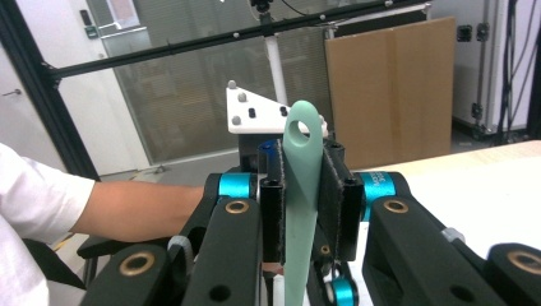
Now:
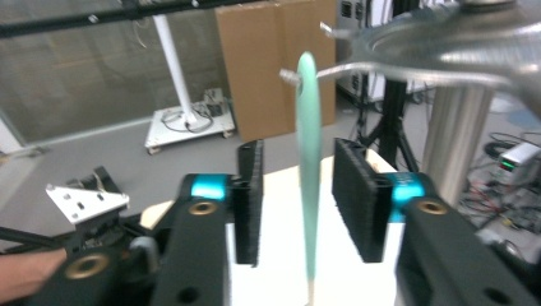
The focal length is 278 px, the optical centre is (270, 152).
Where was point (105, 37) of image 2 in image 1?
[224, 74]
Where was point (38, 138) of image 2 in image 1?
[163, 159]
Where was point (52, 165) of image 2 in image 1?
[170, 181]
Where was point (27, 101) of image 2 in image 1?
[160, 127]
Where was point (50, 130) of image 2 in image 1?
[171, 153]
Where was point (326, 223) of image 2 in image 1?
[514, 200]
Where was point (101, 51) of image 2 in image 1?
[220, 86]
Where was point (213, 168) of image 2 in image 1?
hidden
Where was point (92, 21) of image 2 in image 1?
[235, 37]
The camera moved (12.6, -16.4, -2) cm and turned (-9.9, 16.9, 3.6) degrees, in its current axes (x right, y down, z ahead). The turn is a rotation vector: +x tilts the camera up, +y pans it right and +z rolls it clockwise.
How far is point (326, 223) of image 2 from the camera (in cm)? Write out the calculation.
Same point in image 1: (514, 200)
Lens distortion: small
Without the rotation = (514, 200) rotated by (9.9, -16.9, -3.6) degrees = (395, 137)
Parallax in y = 137 − 223 = -86 px
Pixels from centre = 137 − 152 = -15 px
Depth = (focal length × move down − pixels from centre × move ahead) ÷ parallax = (278 × (-16.4) − (-15) × (-2)) ÷ (-86) = (-4559.2 − 30) ÷ (-86) = -4589.2 ÷ (-86) = 53.4 cm
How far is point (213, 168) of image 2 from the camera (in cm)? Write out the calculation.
Same point in image 1: hidden, so can't triangulate
Depth ≈ 185.1 cm
